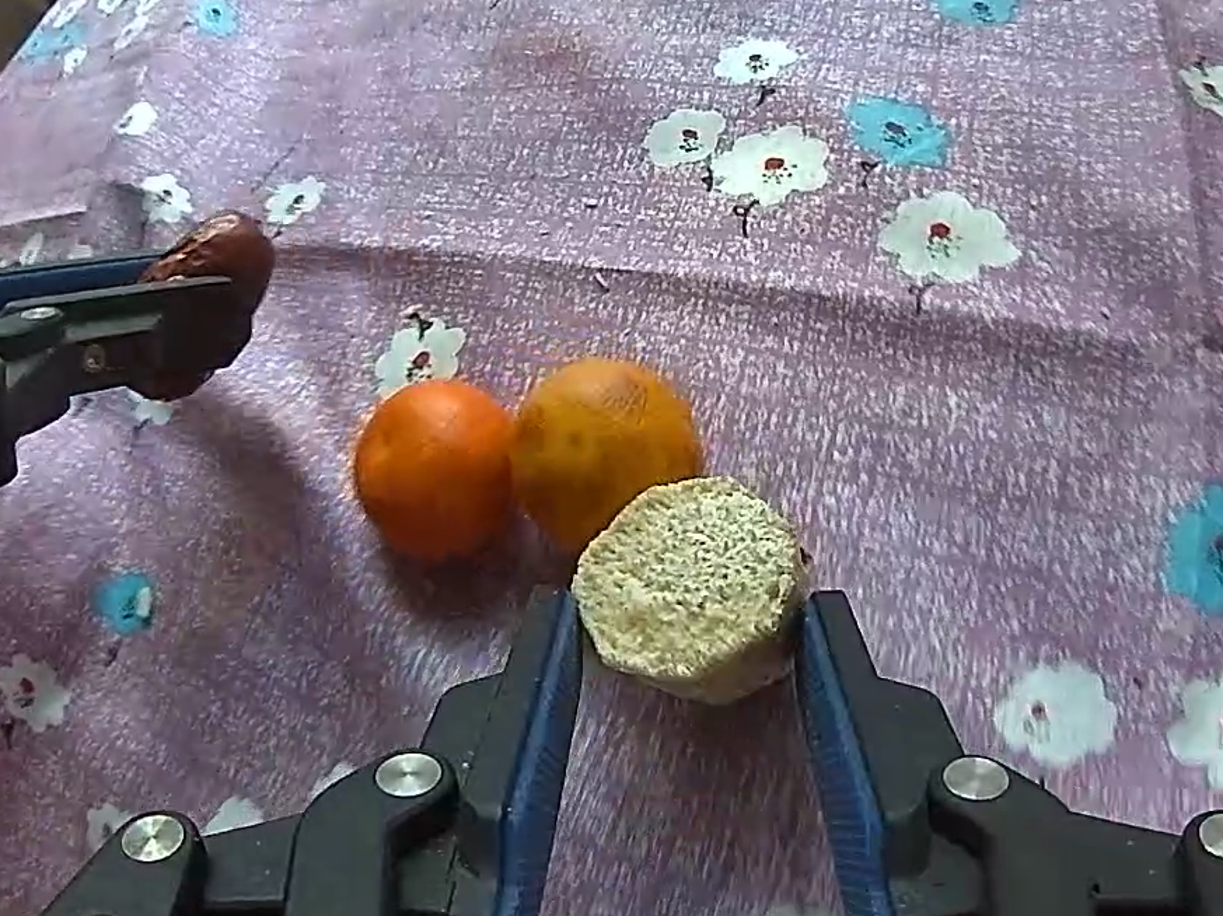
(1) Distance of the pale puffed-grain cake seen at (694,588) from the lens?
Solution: Roughly 11.6 centimeters.
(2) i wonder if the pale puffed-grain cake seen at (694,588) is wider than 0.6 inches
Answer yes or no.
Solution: Yes.
